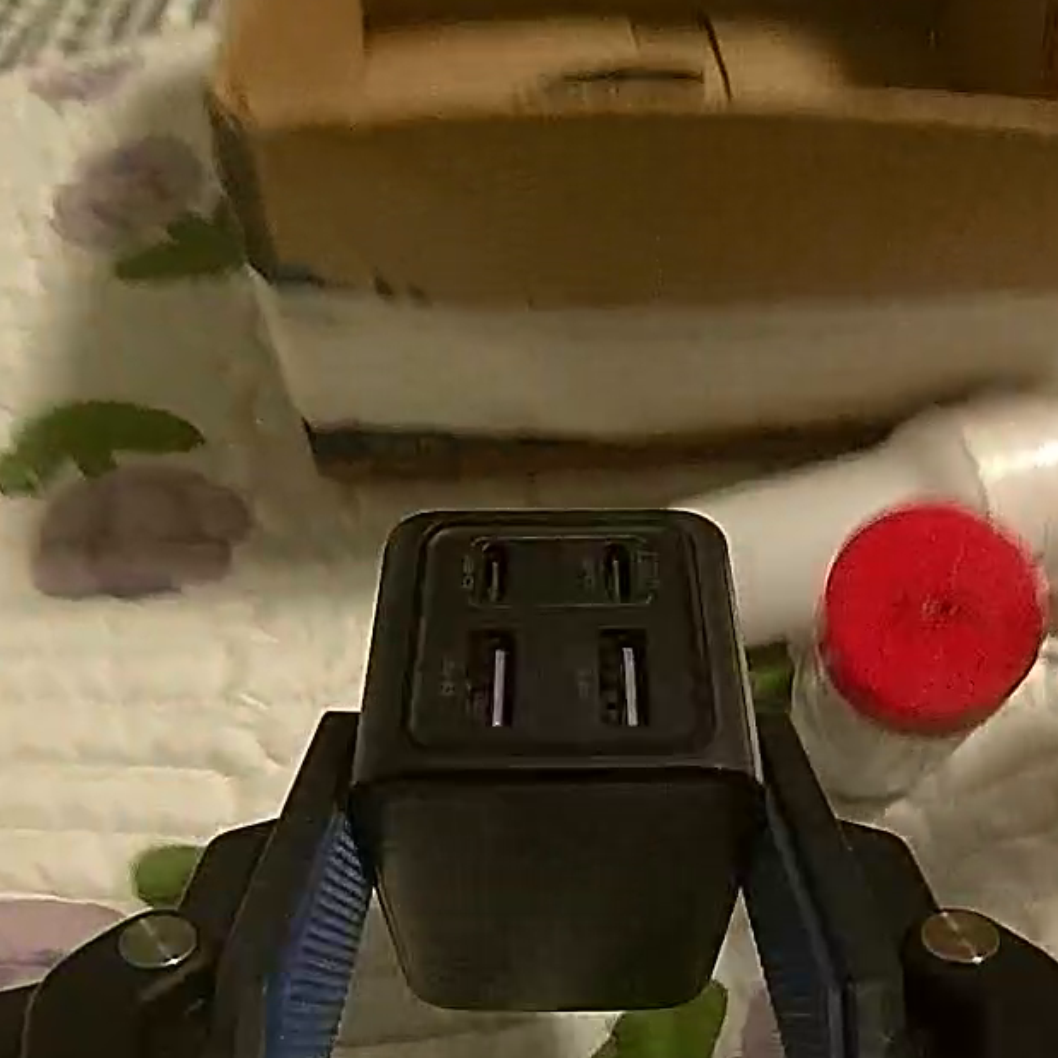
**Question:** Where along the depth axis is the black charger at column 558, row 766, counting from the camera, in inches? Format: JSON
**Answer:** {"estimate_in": 3.8}

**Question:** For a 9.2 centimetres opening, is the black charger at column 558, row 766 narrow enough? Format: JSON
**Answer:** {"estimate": true}

